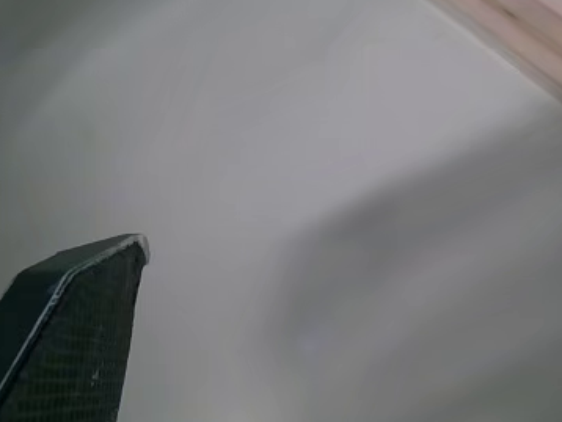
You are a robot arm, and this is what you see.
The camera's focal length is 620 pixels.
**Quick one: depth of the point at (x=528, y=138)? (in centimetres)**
Estimated at 16.4 centimetres.

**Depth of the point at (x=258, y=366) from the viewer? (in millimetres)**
Somewhere near 160 millimetres.

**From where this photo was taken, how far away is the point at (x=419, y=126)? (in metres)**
Somewhere near 0.180 metres.

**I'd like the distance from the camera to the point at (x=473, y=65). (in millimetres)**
182 millimetres, roughly.

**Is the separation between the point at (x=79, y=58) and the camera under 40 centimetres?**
yes

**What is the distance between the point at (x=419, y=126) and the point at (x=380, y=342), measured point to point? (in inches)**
My estimate is 2.6 inches.

